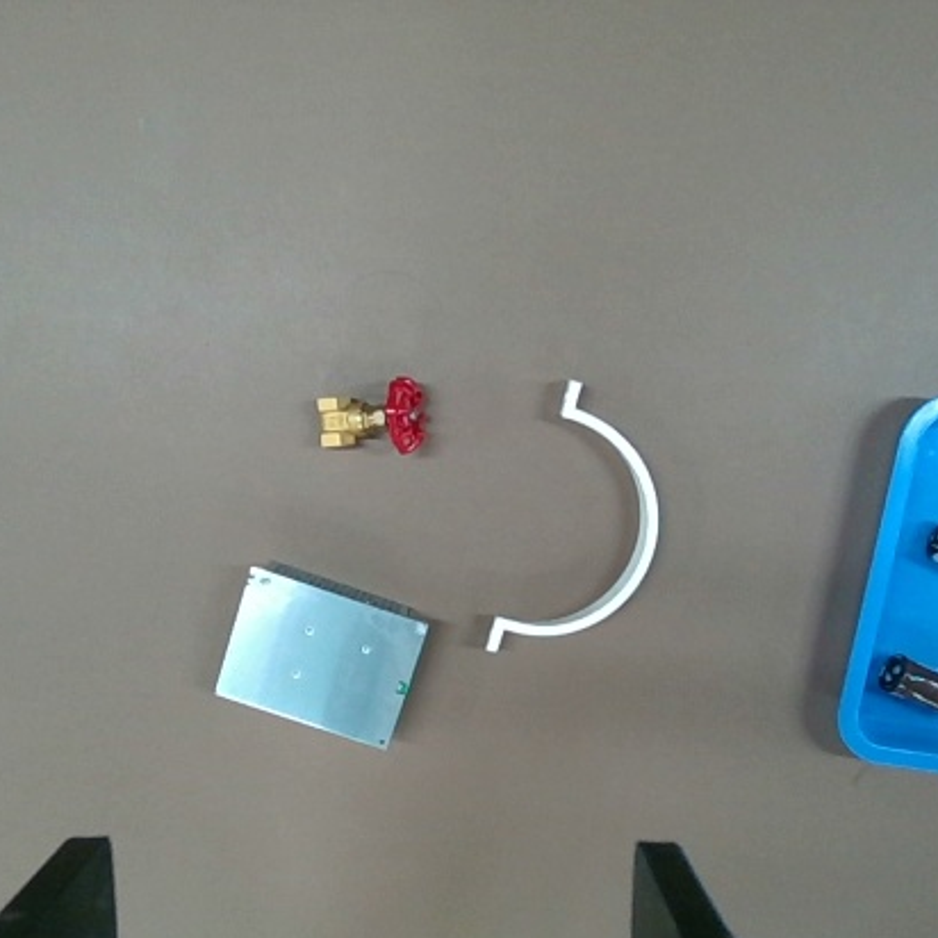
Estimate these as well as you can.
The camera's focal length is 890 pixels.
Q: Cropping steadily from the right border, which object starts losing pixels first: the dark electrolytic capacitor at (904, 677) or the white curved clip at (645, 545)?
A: The dark electrolytic capacitor.
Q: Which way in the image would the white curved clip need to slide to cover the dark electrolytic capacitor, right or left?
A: Right.
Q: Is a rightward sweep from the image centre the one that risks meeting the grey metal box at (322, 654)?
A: No.
